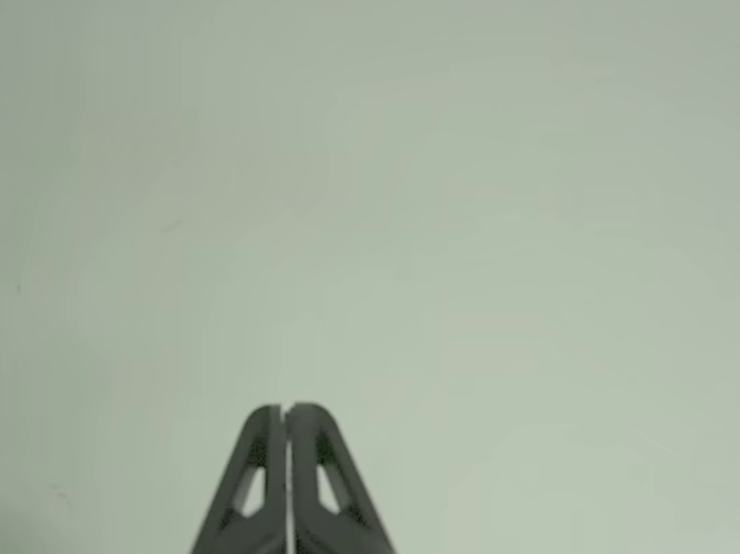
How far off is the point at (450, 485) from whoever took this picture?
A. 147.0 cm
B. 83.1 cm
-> B
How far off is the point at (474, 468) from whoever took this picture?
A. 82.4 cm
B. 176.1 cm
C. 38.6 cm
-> A
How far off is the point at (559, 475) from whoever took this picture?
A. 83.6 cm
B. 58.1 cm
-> A
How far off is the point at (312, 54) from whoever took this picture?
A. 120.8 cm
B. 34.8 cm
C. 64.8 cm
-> C
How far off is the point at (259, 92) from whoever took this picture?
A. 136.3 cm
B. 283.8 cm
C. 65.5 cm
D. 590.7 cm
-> C
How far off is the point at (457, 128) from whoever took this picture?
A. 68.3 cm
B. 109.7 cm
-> A
